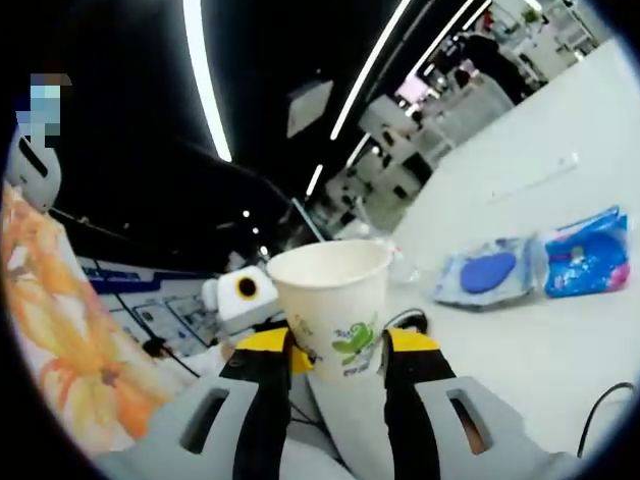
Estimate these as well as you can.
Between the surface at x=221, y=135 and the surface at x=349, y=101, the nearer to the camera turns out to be the surface at x=221, y=135.
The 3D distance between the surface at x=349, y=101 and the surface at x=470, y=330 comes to 15 ft.
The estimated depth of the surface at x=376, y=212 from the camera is 15 ft.
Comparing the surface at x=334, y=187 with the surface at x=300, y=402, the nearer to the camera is the surface at x=300, y=402.
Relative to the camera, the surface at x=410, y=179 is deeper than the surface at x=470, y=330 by 12 ft.
